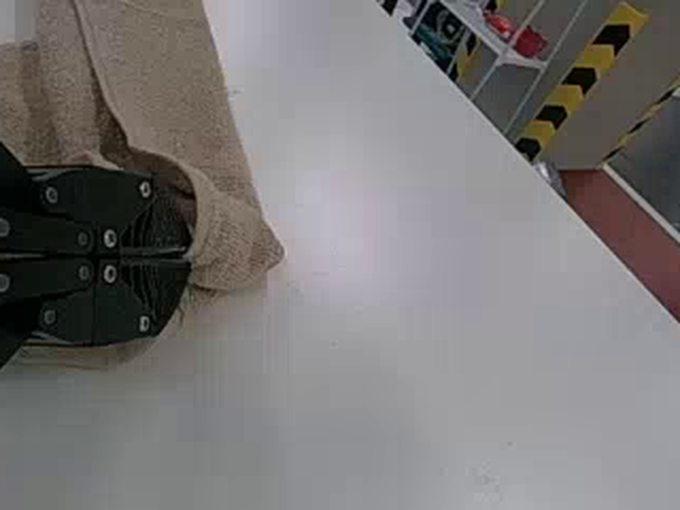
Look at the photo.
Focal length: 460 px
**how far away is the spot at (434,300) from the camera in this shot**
11.4 in

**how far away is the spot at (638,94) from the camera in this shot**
87.0 in

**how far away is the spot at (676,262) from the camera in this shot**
90.0 in

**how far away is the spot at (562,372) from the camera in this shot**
11.3 in

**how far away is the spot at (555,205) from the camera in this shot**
17.0 in

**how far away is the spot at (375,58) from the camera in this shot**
20.2 in

